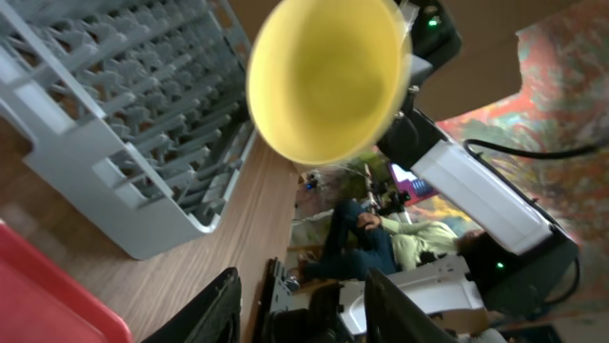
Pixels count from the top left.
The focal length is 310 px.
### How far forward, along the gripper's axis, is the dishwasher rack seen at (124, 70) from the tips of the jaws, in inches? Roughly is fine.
14

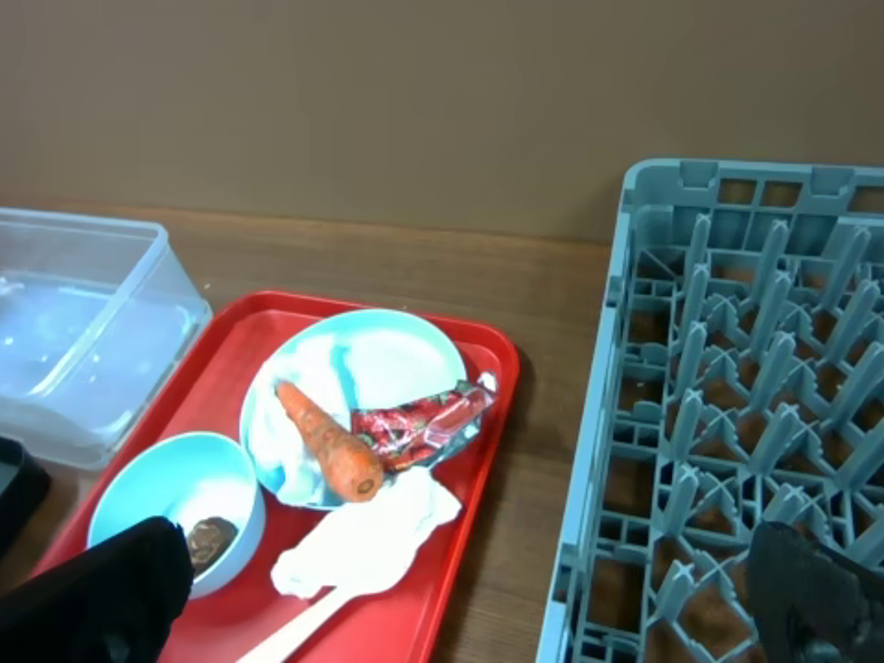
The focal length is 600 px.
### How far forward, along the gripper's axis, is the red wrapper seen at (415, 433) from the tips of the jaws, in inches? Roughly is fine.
11

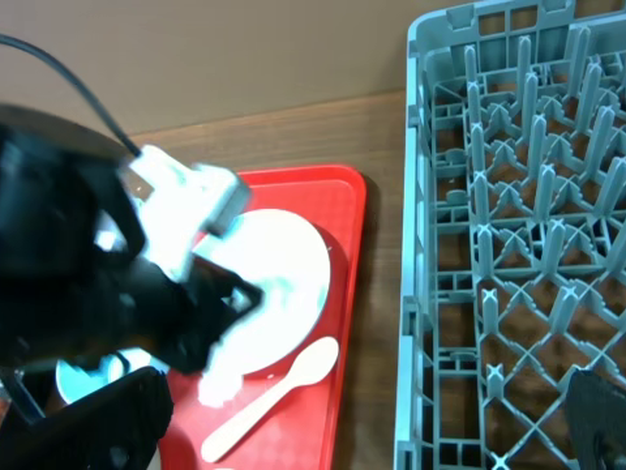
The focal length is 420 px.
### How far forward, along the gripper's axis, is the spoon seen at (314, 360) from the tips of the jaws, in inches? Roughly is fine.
9

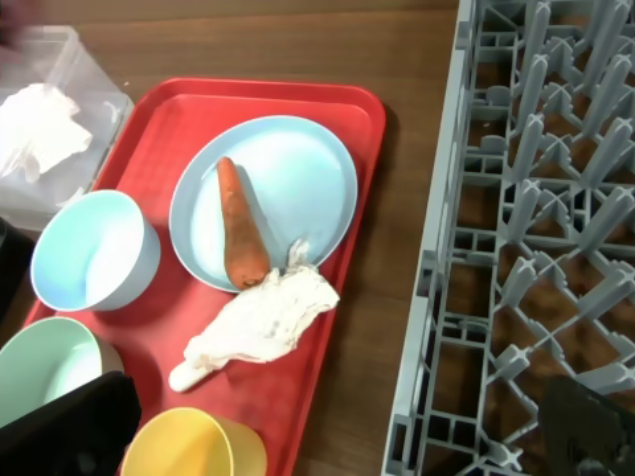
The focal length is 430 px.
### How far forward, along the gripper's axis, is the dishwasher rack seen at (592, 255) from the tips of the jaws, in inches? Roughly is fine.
8

